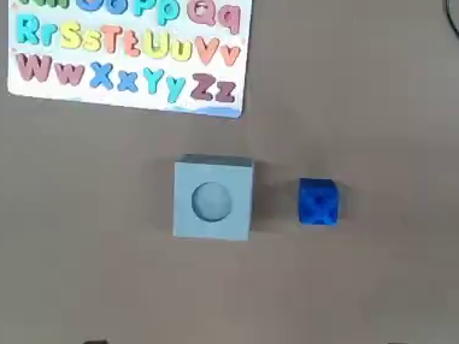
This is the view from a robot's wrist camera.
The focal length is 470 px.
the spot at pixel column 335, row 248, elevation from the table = 0 mm.
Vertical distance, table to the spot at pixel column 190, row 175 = 78 mm.
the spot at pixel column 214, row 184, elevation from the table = 72 mm.
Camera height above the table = 617 mm.
